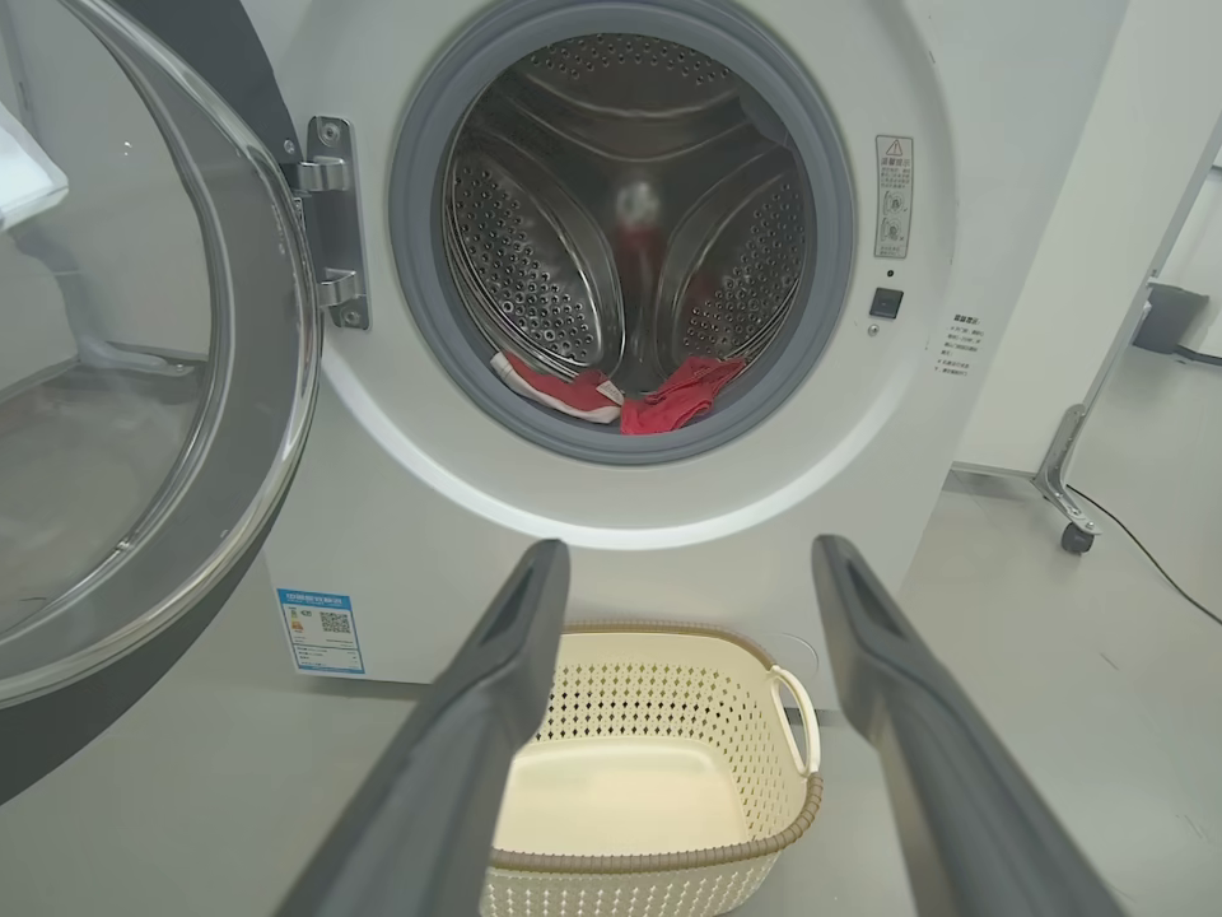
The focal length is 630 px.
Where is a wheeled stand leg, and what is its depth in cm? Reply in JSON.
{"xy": [1082, 530], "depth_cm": 103.7}
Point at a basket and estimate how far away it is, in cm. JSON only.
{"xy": [663, 785], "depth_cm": 55.6}
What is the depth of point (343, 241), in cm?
39.9
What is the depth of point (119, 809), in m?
0.45
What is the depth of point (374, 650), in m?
0.57
